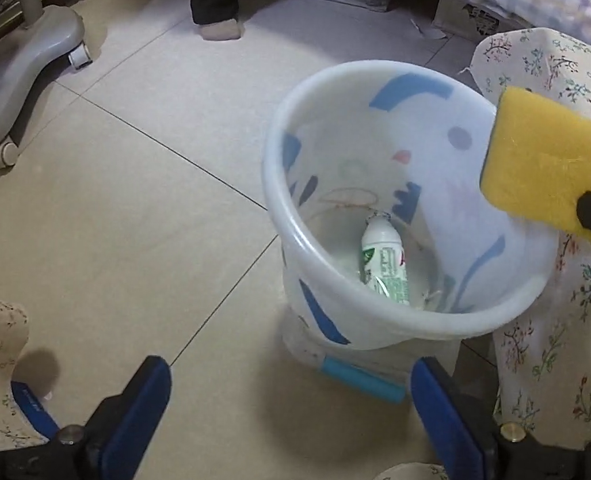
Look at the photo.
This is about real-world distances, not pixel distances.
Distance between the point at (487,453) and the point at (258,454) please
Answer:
396 mm
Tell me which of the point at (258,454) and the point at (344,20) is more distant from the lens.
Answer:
the point at (344,20)
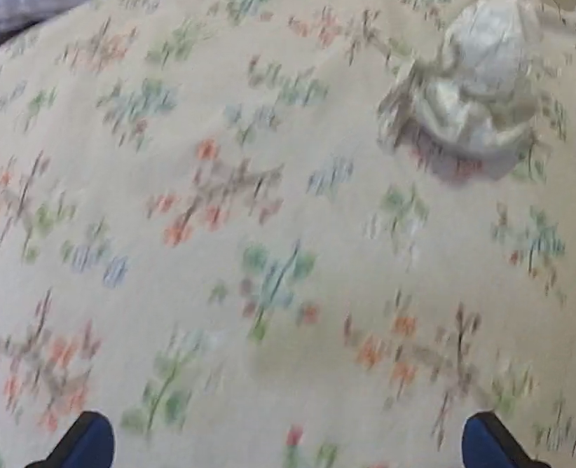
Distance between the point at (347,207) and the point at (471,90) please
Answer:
83 mm
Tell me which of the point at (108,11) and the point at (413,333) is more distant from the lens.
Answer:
the point at (108,11)
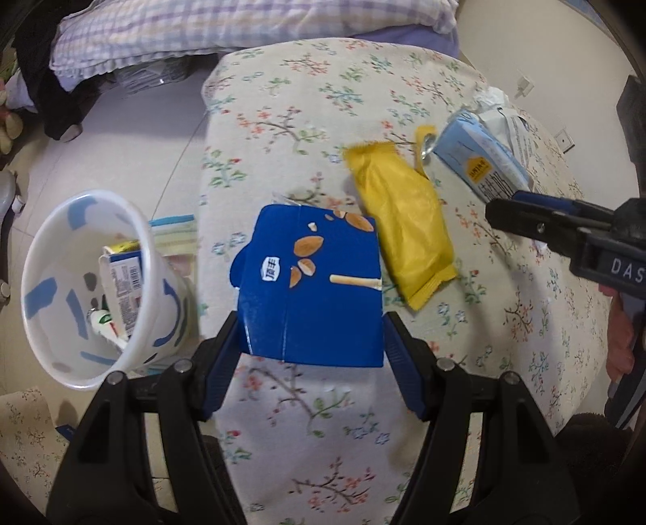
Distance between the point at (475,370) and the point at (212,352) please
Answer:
187 mm
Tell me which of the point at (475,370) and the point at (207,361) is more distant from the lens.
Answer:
the point at (475,370)
